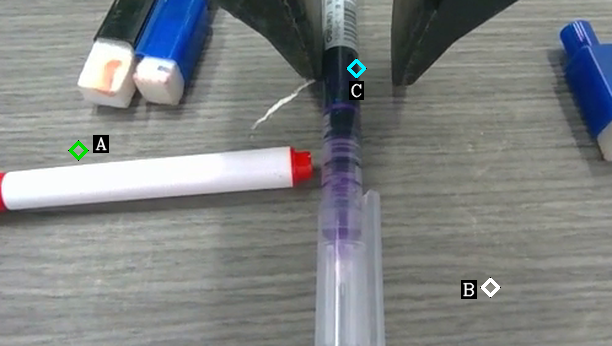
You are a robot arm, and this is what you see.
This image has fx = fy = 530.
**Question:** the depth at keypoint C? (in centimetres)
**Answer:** approx. 14.0 cm

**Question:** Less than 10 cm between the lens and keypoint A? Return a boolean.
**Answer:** false

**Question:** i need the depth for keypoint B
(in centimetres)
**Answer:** approx. 12.3 cm

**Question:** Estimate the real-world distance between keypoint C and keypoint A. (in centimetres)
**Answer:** approx. 7.5 cm

